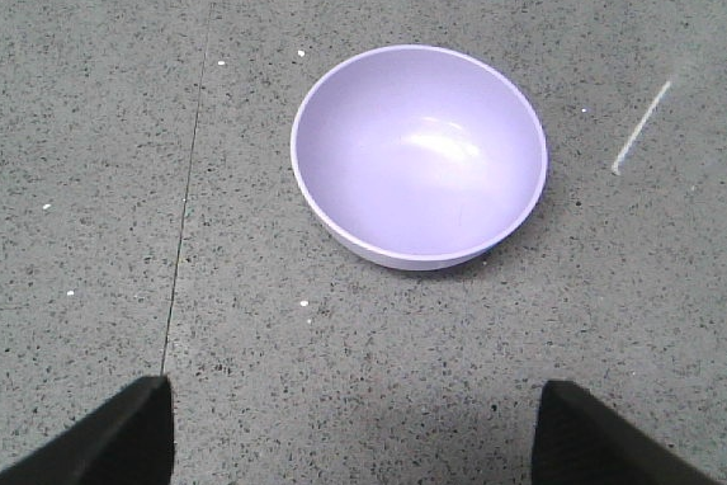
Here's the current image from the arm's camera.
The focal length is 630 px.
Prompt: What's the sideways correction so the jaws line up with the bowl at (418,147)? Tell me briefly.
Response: Best guess: 3.8 cm to the right.

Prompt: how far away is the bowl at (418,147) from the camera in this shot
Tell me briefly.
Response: Its depth is about 37.5 cm.

